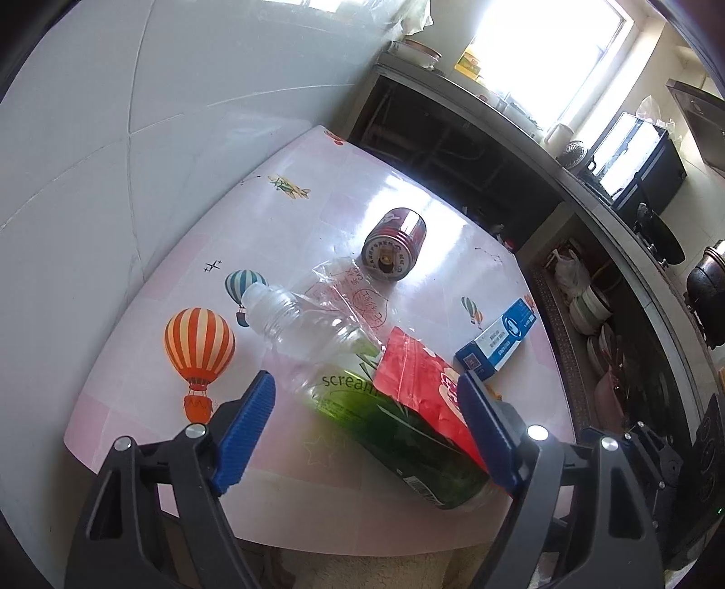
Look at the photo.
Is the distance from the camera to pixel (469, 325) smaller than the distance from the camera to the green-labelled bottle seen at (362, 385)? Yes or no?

no

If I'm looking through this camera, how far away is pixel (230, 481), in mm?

Looks like 63 millimeters.

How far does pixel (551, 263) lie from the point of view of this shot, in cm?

Looks like 101.9 centimeters.

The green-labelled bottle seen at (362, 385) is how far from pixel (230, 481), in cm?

Just about 10.4 centimeters.

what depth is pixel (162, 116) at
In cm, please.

Around 14.8 centimeters.

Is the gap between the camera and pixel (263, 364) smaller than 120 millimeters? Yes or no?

no

